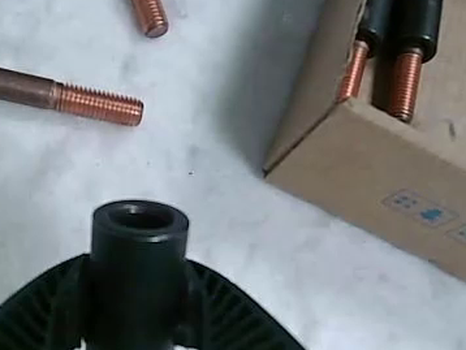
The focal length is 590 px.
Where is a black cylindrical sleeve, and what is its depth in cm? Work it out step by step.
Pixel: (136, 310)
Opposite edges: (86, 295), (190, 301)
Size in pixels = sqrt((190 - 86)**2 + (301 - 295)**2) = 104 px
True size ~ 2.2 cm
Depth = focal length * true size / size in pixels = 590 * 2.2 / 104 = 12.5 cm
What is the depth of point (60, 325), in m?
0.109
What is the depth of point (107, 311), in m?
0.121
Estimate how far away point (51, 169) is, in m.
0.177
